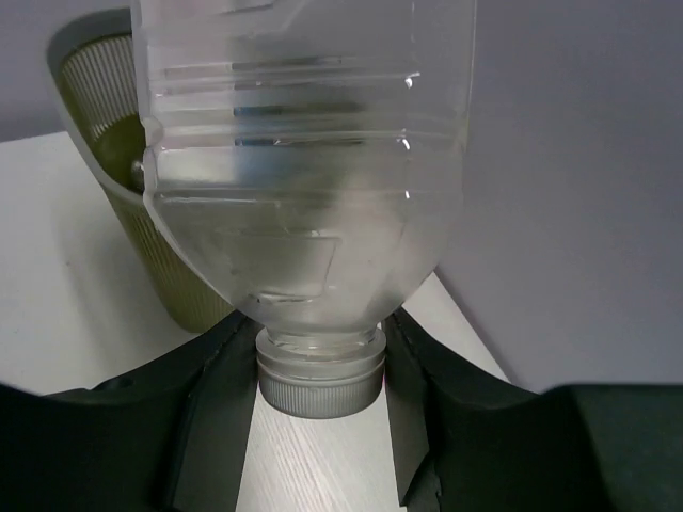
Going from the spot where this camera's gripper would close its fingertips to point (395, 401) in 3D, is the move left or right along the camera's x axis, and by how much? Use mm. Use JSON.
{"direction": "right", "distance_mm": 22}

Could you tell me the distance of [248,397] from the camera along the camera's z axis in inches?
4.83

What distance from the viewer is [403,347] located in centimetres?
10.3

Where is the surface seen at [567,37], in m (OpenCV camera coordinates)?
(0.210, -0.209, 0.384)

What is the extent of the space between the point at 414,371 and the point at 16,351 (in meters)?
0.581

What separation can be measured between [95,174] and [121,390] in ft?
0.909

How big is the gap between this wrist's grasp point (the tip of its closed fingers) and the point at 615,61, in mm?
370

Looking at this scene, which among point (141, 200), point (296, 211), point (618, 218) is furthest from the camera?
point (618, 218)

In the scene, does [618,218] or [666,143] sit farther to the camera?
[618,218]

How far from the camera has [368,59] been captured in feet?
0.353

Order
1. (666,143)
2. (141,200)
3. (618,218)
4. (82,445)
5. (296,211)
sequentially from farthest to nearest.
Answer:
(618,218)
(666,143)
(141,200)
(296,211)
(82,445)

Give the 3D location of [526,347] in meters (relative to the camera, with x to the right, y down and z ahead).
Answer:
(0.251, 0.115, 0.565)

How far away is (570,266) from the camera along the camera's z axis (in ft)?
1.520

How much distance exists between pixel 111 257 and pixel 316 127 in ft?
1.865

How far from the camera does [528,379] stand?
1.907 ft

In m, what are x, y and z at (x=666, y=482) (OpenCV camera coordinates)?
(0.023, 0.016, 0.029)

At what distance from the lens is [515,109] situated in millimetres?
455

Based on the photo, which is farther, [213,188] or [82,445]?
[213,188]

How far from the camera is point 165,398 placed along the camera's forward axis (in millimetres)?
67

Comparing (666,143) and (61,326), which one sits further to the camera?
(61,326)

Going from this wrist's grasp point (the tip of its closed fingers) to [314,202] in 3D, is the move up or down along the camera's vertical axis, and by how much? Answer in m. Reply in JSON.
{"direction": "up", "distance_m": 0.032}

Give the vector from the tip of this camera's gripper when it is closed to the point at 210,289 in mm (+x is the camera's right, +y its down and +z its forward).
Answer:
(-128, 11, 279)

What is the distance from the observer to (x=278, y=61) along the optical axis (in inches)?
4.26

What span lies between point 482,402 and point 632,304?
44.3 cm

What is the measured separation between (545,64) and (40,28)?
25.89 inches

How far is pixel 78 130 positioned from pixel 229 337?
1.074ft

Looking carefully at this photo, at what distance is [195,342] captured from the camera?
0.103 metres
